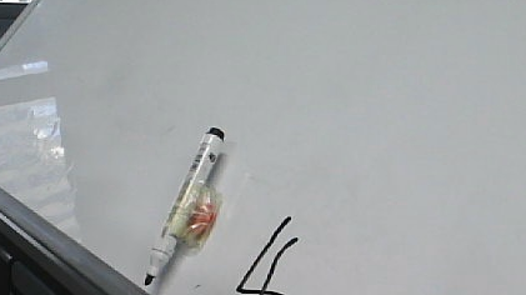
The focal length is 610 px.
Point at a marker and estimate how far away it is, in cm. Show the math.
Position in the image: (163, 250)
Edge pixels: (148, 284), (219, 129)
Span in pixels = sqrt((219 - 148)^2 + (284 - 129)^2) = 170 px
Real span ≈ 13.0 cm
Distance from the camera = focal length * real span / span in pixels = 610 * 13.0 / 170 = 46.6 cm
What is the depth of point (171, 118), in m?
0.55
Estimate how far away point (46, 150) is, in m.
0.66
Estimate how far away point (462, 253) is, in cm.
33.4
